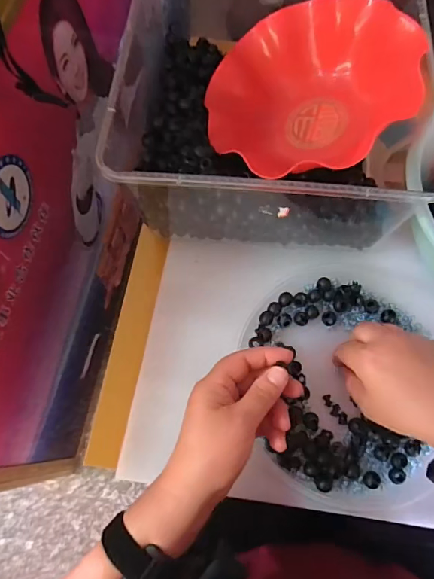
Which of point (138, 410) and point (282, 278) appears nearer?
point (138, 410)

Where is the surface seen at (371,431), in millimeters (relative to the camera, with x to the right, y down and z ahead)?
(151, 139, 400)

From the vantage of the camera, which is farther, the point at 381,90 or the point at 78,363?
the point at 78,363

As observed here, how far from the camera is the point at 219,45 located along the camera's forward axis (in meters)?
0.55

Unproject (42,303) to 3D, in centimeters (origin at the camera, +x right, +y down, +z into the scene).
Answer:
(-24.2, 1.9, 59.6)

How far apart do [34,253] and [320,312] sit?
1.207 feet

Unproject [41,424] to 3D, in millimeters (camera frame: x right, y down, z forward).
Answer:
(-277, 214, 675)

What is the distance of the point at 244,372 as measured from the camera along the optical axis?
35.0cm

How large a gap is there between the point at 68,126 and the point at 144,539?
1.670 ft

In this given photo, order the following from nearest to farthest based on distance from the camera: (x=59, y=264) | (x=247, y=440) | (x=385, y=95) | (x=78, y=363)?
1. (x=247, y=440)
2. (x=385, y=95)
3. (x=59, y=264)
4. (x=78, y=363)

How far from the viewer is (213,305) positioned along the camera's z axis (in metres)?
0.48

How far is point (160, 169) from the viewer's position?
43.8 cm

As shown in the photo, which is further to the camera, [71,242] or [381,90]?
[71,242]

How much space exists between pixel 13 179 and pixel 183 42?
0.882 feet

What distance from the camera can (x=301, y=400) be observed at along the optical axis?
0.42 metres

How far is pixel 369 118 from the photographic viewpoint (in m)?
0.48

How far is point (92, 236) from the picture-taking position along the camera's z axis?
73.9cm

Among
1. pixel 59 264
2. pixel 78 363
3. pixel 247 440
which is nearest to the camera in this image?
pixel 247 440

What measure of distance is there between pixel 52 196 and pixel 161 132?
203mm

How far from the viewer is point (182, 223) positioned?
440mm

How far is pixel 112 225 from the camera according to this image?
32.20 inches

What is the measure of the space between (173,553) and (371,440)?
0.694 feet

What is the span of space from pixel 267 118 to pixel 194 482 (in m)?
0.42
